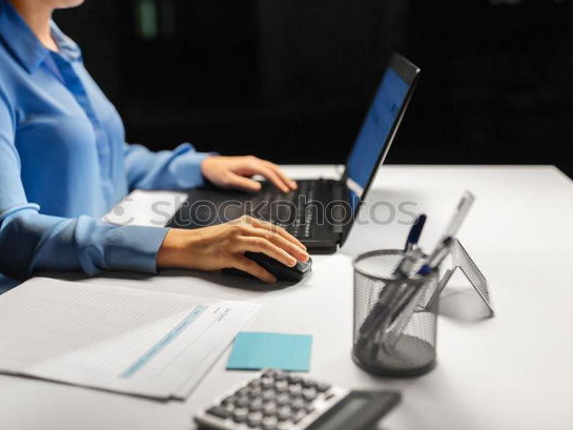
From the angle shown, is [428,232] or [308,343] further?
[428,232]

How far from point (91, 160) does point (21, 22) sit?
0.92ft

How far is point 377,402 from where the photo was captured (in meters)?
0.65

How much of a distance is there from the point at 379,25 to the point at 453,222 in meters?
2.69

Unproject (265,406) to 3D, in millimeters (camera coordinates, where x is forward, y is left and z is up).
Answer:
(652, 20, -179)

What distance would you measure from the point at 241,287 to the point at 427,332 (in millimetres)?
304

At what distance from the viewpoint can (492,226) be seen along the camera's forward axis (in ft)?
4.16

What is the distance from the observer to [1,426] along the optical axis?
26.2 inches

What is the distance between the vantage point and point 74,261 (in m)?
1.02

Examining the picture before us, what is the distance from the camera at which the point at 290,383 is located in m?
0.69

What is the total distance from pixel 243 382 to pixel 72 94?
883 millimetres

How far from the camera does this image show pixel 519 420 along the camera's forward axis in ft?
2.23

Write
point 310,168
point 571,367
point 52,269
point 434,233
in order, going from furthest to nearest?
1. point 310,168
2. point 434,233
3. point 52,269
4. point 571,367

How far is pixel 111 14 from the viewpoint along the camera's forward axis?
306cm

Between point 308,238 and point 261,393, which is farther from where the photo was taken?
point 308,238

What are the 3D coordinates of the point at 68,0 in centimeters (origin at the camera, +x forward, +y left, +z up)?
(136, 43, 42)

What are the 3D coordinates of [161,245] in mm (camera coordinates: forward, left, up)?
(1032, 186, -45)

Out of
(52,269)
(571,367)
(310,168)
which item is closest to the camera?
(571,367)

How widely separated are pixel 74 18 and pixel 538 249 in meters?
2.49

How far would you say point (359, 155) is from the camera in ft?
4.76

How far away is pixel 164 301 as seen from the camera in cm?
92

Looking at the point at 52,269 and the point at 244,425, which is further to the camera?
the point at 52,269

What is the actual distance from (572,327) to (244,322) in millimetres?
404
